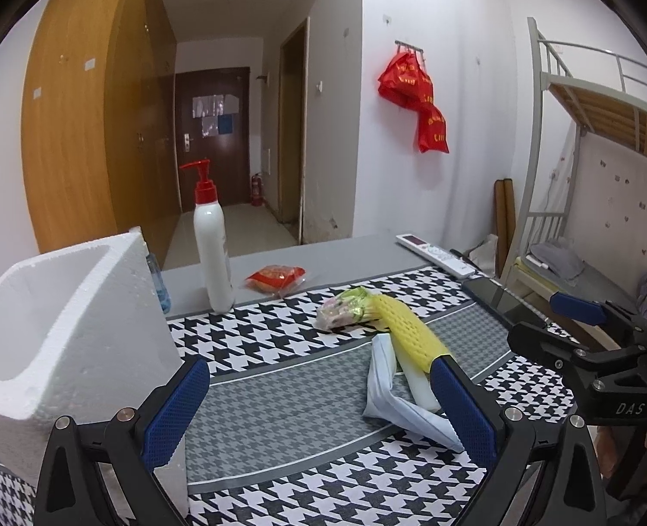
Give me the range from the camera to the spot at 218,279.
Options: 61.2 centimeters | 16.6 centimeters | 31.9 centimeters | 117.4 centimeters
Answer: 31.9 centimeters
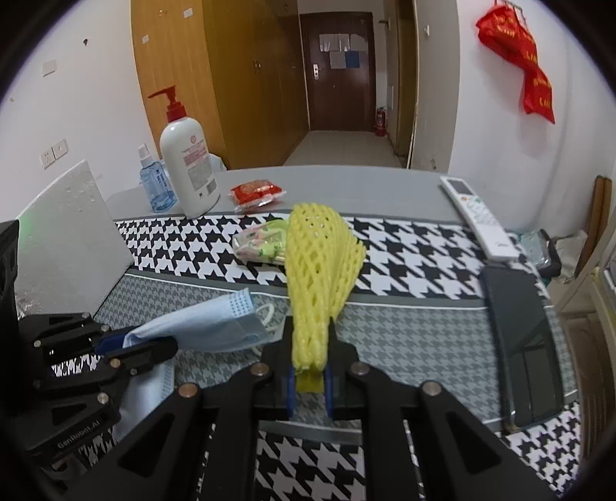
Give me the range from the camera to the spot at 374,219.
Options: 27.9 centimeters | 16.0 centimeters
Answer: 27.9 centimeters
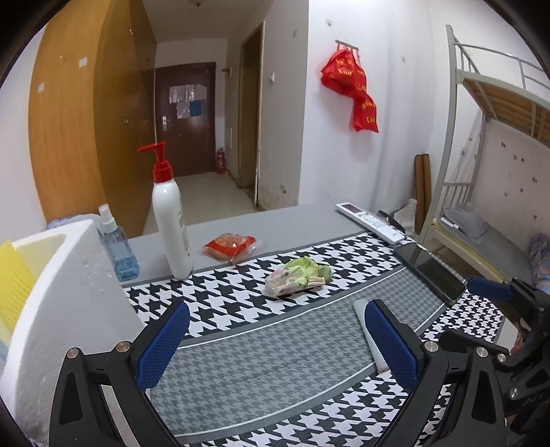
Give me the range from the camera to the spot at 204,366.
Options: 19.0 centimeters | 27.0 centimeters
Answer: 19.0 centimeters
